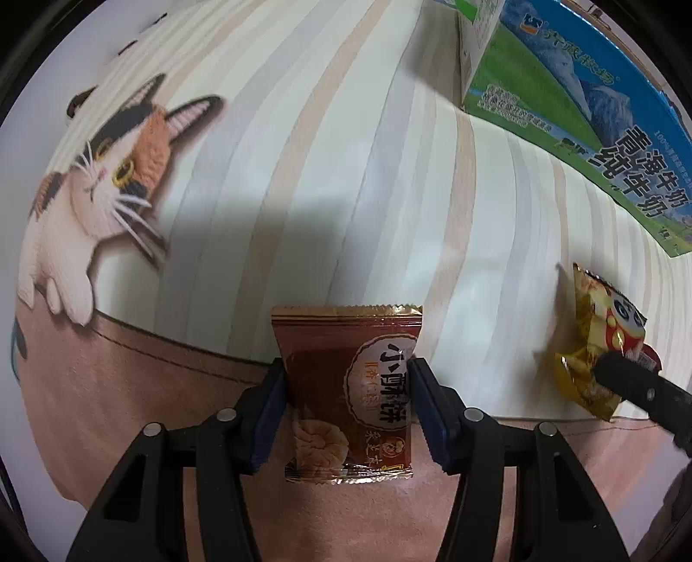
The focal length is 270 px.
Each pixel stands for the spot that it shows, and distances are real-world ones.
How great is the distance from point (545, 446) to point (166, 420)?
178 mm

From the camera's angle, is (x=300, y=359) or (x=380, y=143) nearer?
(x=300, y=359)

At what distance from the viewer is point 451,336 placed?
0.12 meters

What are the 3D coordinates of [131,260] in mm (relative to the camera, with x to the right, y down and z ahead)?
(-129, -21, 116)

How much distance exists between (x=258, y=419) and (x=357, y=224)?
0.323ft

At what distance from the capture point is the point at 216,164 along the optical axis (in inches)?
4.89

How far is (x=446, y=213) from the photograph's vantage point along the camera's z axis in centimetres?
13.2

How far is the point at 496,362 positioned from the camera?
12.2cm

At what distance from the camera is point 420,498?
0.388 ft

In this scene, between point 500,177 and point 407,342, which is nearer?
point 407,342

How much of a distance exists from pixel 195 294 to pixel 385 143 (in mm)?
132

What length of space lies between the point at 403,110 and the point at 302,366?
159 millimetres

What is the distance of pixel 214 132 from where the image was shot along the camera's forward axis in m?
0.13

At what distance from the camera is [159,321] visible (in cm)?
11.6

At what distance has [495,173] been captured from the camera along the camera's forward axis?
0.445 ft

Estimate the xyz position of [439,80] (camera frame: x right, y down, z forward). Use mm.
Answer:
(66, -163, 143)

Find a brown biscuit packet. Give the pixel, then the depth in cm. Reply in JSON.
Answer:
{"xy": [348, 389], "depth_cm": 9.9}
